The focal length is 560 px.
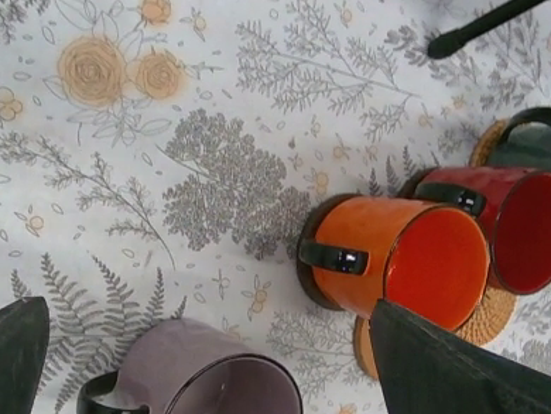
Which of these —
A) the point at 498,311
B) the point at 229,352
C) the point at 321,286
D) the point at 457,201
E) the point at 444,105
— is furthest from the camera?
the point at 498,311

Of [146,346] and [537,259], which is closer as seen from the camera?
[146,346]

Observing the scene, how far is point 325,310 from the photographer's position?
0.426m

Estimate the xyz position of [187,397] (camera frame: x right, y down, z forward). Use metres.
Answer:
(-0.059, 0.129, 0.364)

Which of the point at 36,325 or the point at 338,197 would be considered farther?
the point at 338,197

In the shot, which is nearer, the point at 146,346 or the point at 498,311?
the point at 146,346

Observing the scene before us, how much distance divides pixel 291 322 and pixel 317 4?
0.226 metres

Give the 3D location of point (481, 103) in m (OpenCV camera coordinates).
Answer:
(0.173, -0.087, 0.497)

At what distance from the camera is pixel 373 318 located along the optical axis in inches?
6.01

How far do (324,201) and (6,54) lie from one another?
0.233m

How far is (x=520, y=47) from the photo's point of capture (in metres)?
0.517

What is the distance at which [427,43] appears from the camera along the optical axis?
456mm

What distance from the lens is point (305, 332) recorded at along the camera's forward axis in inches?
16.48

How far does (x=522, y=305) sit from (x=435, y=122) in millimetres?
216

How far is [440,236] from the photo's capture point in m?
0.392

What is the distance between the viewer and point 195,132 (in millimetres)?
356

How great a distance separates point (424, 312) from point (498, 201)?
87 mm

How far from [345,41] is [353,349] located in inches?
9.25

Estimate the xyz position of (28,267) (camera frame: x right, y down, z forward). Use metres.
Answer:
(-0.142, 0.035, 0.305)

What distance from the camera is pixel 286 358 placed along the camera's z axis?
41.1 cm

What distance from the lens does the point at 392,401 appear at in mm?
134

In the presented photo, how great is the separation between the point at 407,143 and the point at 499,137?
79 mm

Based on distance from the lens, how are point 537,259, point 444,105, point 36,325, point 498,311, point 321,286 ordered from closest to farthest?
point 36,325
point 321,286
point 537,259
point 444,105
point 498,311
